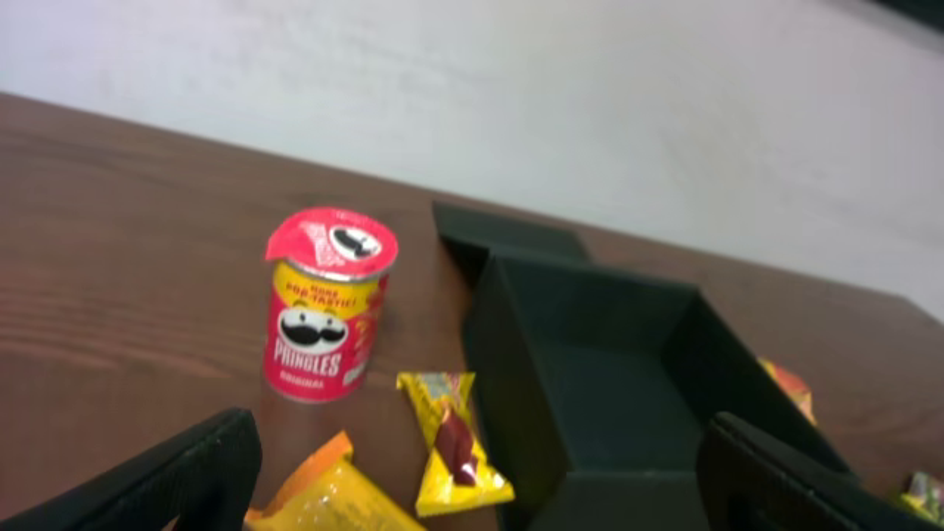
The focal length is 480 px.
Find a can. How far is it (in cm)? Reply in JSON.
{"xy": [332, 250], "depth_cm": 26.4}
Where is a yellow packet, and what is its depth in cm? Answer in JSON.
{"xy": [463, 486], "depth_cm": 25.6}
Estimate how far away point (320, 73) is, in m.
0.548
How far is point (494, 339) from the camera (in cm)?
32.3
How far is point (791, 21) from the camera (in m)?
0.595
